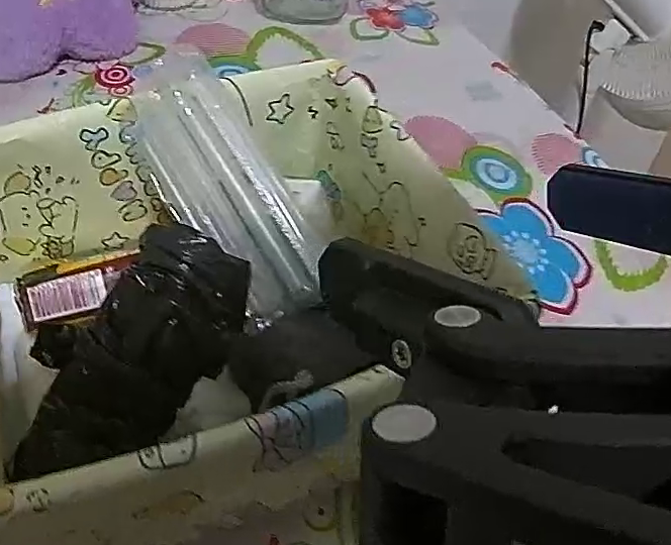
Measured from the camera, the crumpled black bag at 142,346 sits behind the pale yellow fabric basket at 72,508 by fifty-nine millimetres.
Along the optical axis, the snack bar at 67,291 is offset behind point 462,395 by one hundred forty-four millimetres.
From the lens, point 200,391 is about two hundred thirty-two millimetres away.
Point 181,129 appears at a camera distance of two hundred eighteen millimetres.
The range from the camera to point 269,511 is two hundred thirty-nine millimetres.
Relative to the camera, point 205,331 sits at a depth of two hundred one millimetres.
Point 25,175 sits two hundred twenty-eight millimetres from the camera.
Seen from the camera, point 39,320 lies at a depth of two hundred sixteen millimetres.
